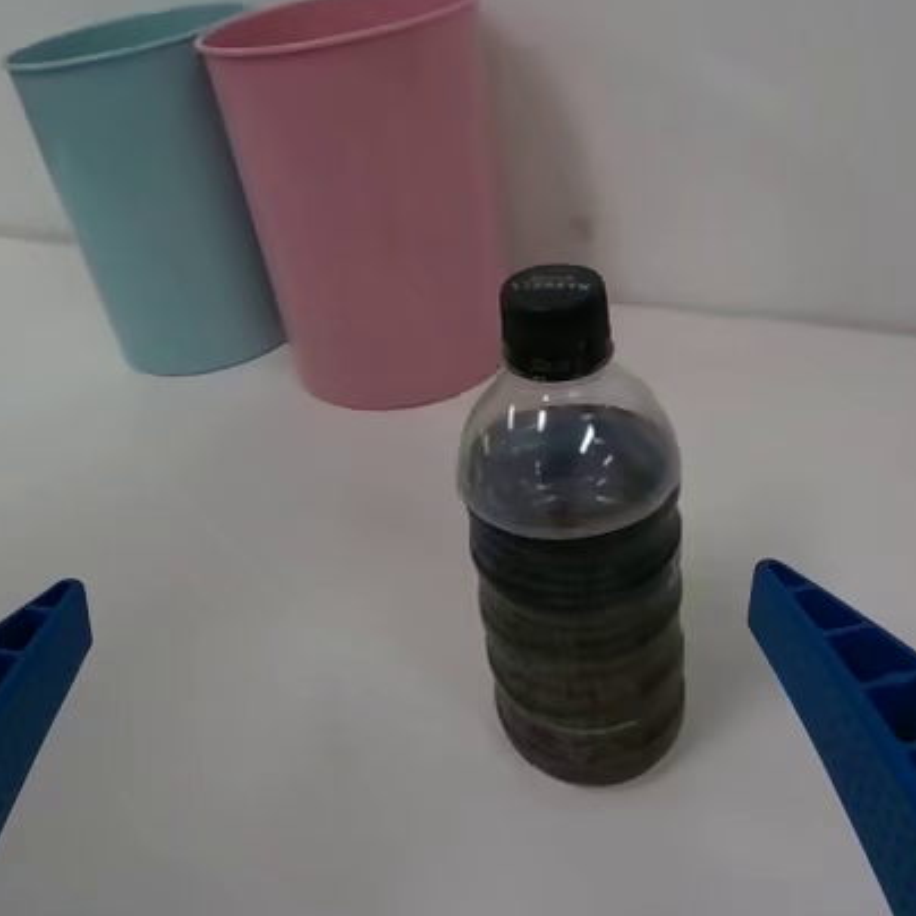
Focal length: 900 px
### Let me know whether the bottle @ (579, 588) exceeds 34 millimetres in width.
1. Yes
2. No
1. Yes

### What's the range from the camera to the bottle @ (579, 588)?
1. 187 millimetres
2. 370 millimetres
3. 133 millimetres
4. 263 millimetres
4. 263 millimetres

